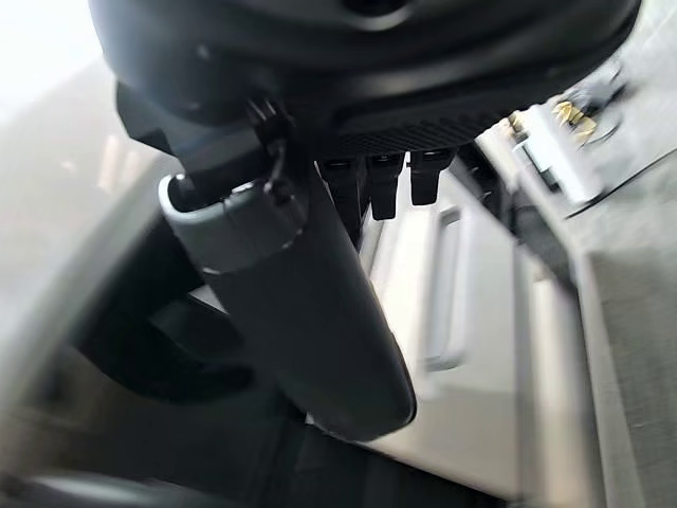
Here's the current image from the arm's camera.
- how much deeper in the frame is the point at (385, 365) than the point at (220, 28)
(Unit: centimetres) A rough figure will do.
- About 4 cm further away.
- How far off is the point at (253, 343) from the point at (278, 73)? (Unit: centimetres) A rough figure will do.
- About 5 cm apart.
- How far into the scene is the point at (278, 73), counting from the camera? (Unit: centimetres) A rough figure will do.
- I'd say 5 cm.
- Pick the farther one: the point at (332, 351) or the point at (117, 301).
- Farther: the point at (117, 301)
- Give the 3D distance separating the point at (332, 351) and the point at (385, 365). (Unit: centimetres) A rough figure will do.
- Straight line: 2 cm.
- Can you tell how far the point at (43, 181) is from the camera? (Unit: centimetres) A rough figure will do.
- That's 15 cm.
